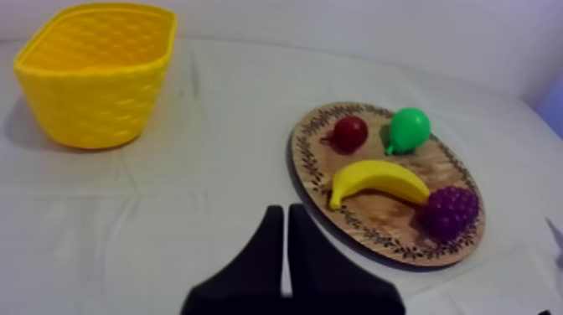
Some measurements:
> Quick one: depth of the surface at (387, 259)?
about 33.7 centimeters
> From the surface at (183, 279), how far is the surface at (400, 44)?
about 74.6 centimeters
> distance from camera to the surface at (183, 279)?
about 27.0 centimeters
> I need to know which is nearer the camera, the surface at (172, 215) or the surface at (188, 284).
the surface at (188, 284)
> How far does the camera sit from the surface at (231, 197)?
about 35.6 centimeters
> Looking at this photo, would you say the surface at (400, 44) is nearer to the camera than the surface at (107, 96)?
no
